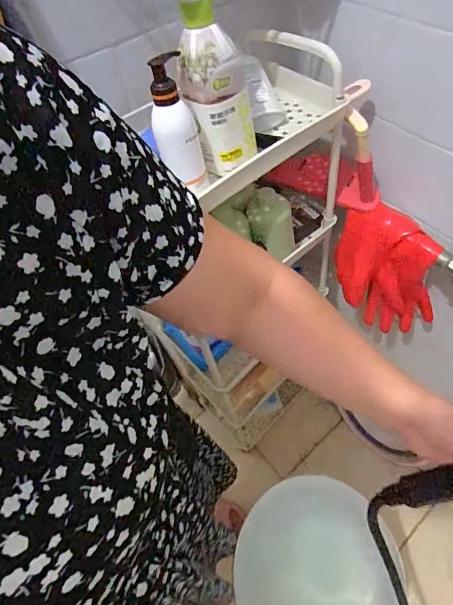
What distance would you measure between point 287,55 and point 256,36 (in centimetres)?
5.3

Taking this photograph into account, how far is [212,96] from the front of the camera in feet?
1.358

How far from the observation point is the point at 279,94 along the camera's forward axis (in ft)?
1.909

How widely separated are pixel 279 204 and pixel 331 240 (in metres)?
0.152

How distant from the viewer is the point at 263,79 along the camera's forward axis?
0.529m

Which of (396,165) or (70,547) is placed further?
(396,165)

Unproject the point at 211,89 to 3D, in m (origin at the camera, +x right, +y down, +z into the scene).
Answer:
(-0.015, -0.226, 0.409)

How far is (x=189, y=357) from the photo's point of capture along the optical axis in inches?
32.81

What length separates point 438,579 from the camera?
3.531 feet

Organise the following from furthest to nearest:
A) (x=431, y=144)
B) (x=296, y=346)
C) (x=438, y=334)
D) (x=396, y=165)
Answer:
(x=438, y=334), (x=396, y=165), (x=431, y=144), (x=296, y=346)

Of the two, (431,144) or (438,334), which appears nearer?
(431,144)

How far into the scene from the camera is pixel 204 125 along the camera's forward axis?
1.456 feet

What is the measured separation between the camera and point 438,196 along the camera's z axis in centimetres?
64.3

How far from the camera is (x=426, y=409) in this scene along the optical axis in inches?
14.77

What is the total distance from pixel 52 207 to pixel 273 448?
1.179m

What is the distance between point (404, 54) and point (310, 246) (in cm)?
34.1

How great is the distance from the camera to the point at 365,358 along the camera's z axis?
0.367m

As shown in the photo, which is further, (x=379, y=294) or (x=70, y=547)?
(x=379, y=294)

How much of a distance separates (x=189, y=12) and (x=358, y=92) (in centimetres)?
28.6

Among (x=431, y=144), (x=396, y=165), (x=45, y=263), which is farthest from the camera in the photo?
(x=396, y=165)

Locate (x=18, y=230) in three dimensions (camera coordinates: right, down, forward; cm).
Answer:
(-9.2, -3.3, 18.5)

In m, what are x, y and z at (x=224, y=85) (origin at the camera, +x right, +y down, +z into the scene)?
(-0.002, -0.229, 0.408)

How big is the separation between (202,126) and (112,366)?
306 mm
